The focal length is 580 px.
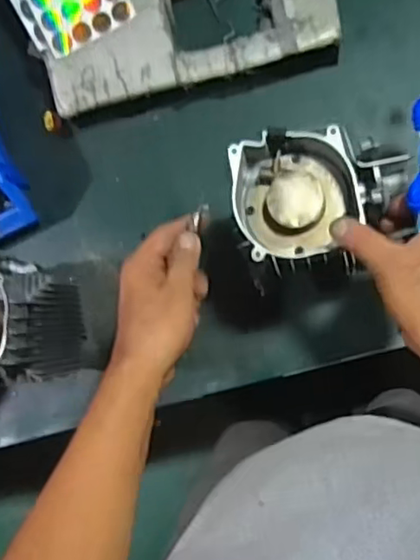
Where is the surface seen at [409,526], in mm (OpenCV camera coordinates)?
(96, 120, 255)

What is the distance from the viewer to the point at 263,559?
0.265 metres

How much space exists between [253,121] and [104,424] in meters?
0.464

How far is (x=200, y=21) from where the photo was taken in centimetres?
77.1

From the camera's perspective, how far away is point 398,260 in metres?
0.460

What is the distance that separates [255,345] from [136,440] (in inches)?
12.49

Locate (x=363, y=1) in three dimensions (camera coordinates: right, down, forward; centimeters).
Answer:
(18.6, -31.8, 75.1)

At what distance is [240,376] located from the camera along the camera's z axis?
0.728 metres

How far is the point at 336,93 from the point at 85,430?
514 mm

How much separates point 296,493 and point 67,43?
59.3 cm

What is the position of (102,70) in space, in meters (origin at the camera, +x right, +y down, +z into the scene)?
(-0.118, -0.226, 0.729)

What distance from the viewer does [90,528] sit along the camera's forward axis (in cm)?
38.2

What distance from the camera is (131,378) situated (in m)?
0.439

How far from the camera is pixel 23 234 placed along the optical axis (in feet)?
2.547

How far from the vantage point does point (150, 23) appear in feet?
2.375

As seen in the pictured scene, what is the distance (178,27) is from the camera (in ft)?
2.545
